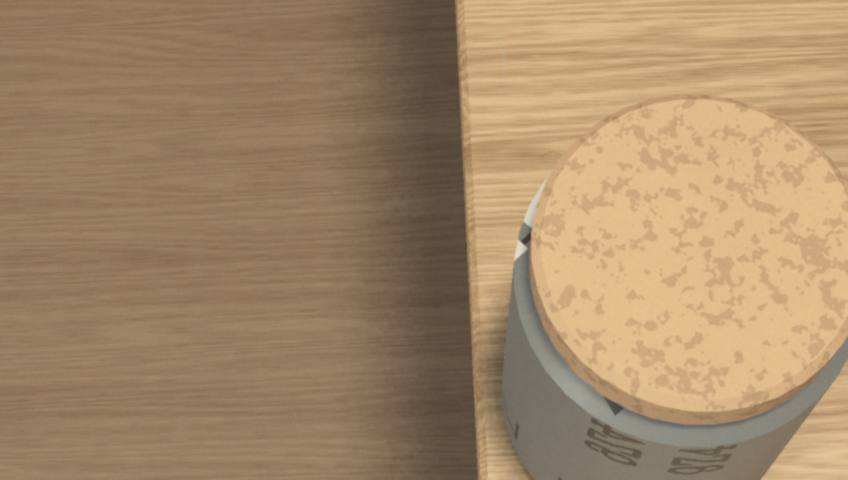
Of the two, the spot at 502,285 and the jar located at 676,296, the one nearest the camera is the jar located at 676,296.
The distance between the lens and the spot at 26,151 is 1233 millimetres.
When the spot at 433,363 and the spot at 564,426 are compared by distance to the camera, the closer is the spot at 564,426.
